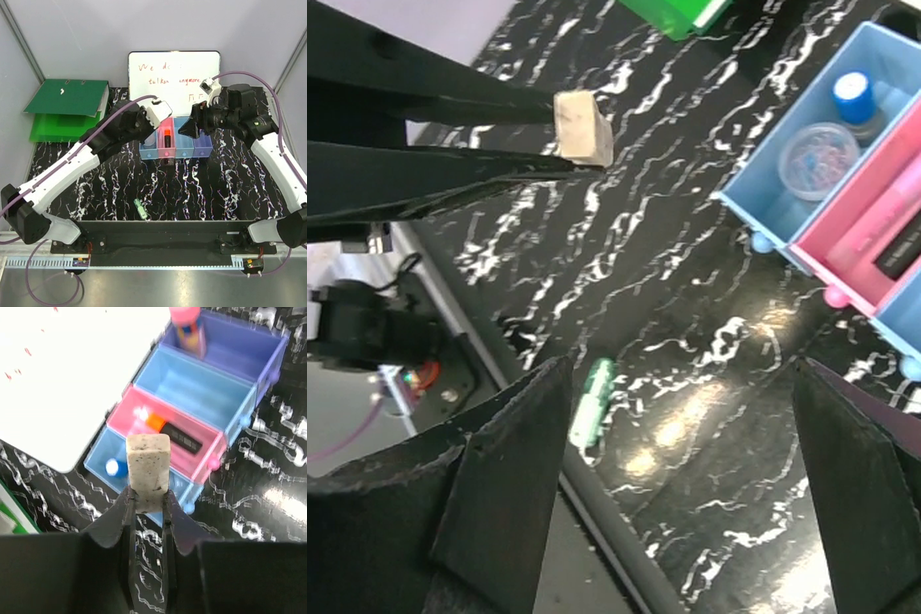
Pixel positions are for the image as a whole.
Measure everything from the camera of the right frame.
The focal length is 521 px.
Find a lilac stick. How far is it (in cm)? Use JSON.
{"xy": [889, 205], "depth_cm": 39.4}
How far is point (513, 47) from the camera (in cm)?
66.0
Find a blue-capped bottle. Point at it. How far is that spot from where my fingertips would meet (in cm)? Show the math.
Where the fingertips would meet: at (678, 369), depth ≈ 14.9 cm
Blue-capped bottle: at (855, 96), depth ≈ 37.3 cm
Forward = object depth − fingertip depth = 37.3 − 14.9 = 22.4 cm
Right of the fingertips ≈ 12.5 cm
Down from the fingertips ≈ -16.8 cm
Total distance = √(forward² + right² + down²) = √(22.4² + 12.5² + (-16.8)²) = 30.7 cm
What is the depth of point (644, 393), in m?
0.480
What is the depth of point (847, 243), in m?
0.404
